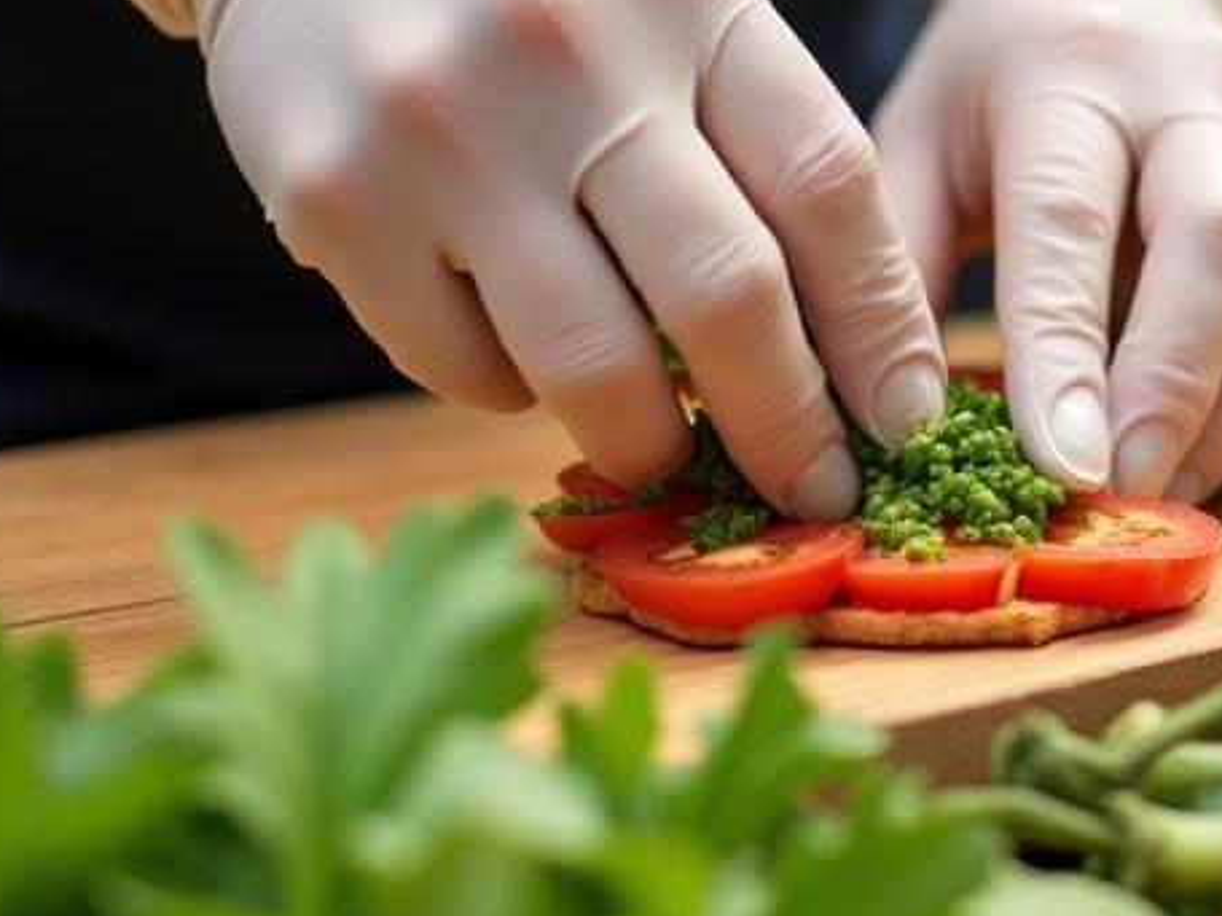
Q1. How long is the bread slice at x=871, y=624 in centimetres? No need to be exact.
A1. 11

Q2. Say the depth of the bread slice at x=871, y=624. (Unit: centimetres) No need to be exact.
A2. 79

